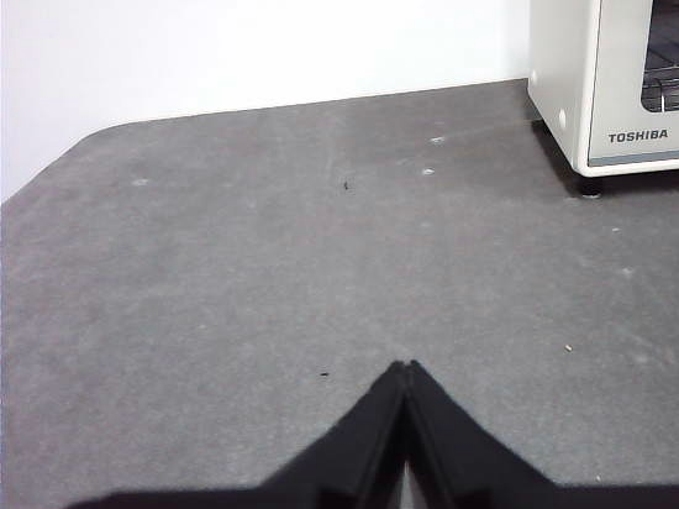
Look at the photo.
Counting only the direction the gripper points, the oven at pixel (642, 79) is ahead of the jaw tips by thirty centimetres.
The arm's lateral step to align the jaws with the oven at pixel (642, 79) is sixteen centimetres to the right.
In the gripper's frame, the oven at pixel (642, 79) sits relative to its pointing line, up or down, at six centimetres up.
